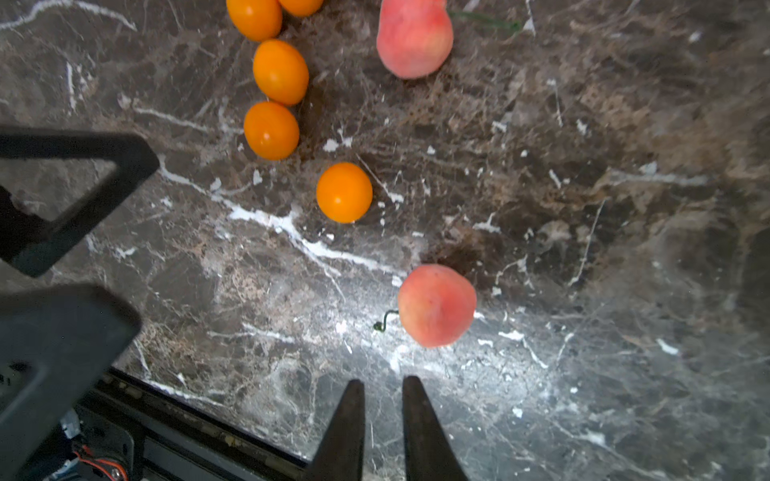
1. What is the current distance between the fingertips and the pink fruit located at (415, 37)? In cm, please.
The pink fruit located at (415, 37) sits 15cm from the gripper's fingertips.
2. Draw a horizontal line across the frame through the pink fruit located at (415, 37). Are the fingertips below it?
Yes.
